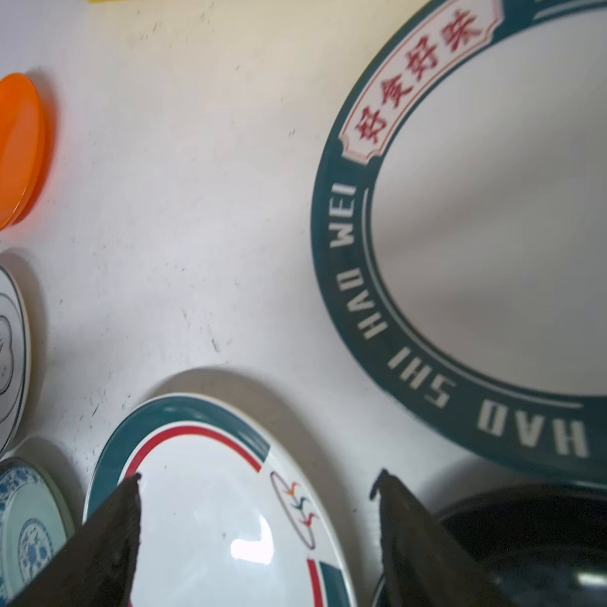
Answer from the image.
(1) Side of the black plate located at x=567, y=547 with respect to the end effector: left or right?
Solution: right
